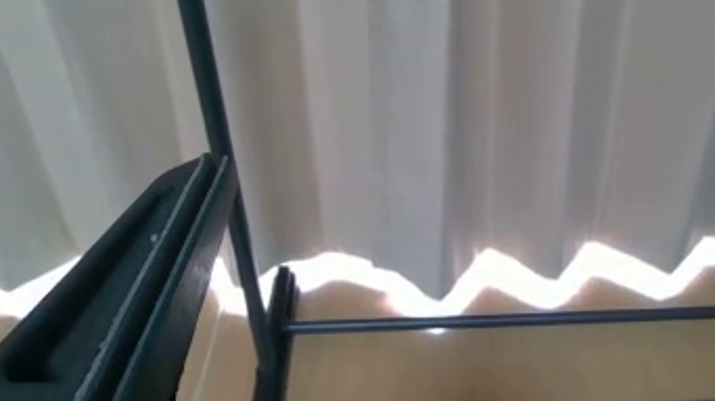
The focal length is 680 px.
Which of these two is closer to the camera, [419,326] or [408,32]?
[408,32]

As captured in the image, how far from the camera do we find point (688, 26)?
0.754 meters

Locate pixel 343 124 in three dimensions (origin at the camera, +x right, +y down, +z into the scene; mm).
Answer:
(-15, -102, 907)

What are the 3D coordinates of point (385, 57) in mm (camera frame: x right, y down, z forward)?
(34, -165, 778)

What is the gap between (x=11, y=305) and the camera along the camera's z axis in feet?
3.565

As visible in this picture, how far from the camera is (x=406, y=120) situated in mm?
808

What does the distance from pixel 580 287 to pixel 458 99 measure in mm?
393

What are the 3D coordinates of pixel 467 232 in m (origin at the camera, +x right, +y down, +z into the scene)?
(0.159, 0.045, 0.968)

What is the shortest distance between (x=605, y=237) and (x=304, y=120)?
47.5cm

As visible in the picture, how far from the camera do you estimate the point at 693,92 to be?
80.1 centimetres

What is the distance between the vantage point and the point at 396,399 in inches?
35.35

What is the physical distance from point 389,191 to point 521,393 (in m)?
0.322

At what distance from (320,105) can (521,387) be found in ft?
1.506

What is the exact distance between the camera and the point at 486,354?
0.939 meters

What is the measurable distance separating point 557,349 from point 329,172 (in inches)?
15.97

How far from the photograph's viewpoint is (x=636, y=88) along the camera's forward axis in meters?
0.826

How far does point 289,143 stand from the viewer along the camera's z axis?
3.050 ft

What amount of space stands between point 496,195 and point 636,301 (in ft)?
0.902

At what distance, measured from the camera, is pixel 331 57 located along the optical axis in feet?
2.789

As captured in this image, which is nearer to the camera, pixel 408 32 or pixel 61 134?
pixel 408 32
